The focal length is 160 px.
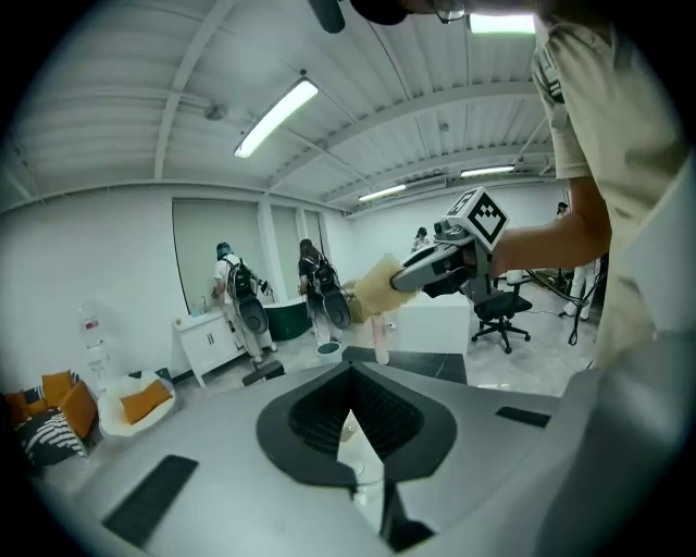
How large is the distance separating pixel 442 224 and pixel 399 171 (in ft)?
12.163

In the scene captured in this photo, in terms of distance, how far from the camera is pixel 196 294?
6.203ft

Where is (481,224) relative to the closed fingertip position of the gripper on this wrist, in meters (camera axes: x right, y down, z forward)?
(0.157, -0.123, 0.054)

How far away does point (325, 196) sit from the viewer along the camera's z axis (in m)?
4.027

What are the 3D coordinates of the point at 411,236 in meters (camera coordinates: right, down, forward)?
(1.884, -1.307, 4.585)

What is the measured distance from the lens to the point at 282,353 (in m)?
2.198

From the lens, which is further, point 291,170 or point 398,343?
point 291,170

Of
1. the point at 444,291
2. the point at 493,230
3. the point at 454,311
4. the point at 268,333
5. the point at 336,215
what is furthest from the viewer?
the point at 336,215

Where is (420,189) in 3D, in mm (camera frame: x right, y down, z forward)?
(1859, -2344, 3698)

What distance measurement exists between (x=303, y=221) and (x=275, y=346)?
9.528 feet

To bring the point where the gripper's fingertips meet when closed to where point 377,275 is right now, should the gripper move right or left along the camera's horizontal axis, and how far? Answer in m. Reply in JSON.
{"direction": "right", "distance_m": 0.033}

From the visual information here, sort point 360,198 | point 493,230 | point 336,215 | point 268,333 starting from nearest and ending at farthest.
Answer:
point 493,230 → point 268,333 → point 360,198 → point 336,215

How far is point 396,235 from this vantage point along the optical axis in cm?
477.9

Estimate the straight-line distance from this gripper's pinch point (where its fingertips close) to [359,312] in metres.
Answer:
2.803

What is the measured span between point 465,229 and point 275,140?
8.691ft

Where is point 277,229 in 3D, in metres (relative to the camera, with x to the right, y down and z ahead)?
(-1.542, -1.131, 3.330)

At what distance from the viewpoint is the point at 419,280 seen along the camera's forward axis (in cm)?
20.9

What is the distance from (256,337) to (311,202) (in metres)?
3.465

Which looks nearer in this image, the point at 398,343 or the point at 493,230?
the point at 493,230

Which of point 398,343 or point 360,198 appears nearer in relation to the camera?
point 398,343

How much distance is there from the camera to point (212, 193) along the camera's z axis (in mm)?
2036

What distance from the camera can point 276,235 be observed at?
3301 millimetres

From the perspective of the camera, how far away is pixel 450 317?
4.708 ft

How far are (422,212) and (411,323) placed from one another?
3.846 meters

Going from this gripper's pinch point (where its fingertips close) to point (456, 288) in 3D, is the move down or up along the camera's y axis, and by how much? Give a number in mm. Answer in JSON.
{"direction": "up", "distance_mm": 41}

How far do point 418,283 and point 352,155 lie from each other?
311.1cm

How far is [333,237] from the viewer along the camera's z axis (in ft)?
15.460
